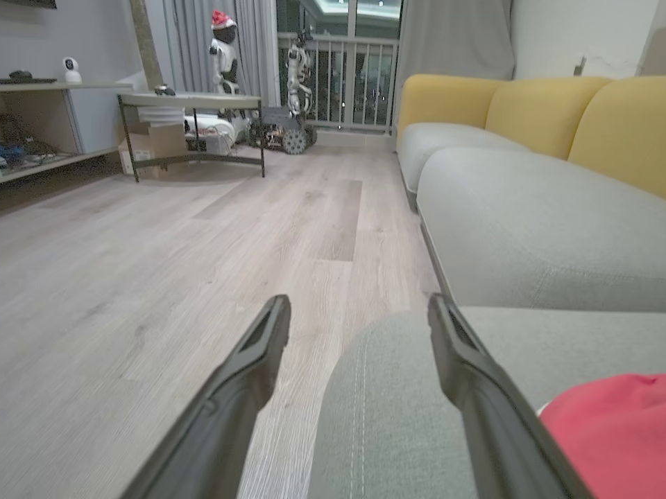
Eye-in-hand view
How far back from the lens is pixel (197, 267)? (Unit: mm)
1147 mm.
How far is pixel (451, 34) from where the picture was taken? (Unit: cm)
290.7 cm.
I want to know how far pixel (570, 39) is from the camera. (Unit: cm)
192.0 cm.
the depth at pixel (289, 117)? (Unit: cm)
295.9 cm.
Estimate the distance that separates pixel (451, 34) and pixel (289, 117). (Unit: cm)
157.4 cm.
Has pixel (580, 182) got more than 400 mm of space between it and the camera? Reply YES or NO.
YES.
